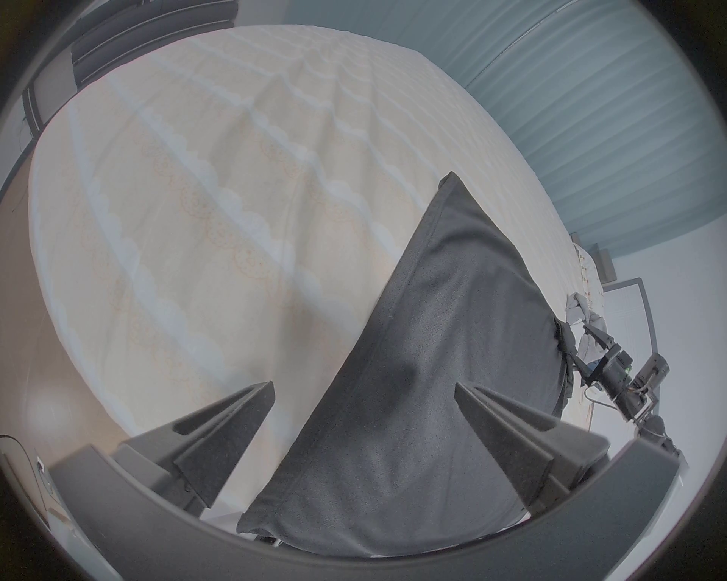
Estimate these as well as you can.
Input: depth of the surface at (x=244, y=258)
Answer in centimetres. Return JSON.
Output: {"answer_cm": 11.1}
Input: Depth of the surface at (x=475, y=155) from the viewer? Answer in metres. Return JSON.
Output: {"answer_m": 0.319}
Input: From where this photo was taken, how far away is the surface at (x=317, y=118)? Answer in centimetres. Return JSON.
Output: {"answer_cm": 16.0}
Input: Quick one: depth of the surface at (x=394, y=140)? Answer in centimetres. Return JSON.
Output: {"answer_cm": 20.4}
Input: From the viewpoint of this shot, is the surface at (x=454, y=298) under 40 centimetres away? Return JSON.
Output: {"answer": true}
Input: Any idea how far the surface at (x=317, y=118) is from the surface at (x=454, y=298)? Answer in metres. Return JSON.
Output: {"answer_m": 0.229}
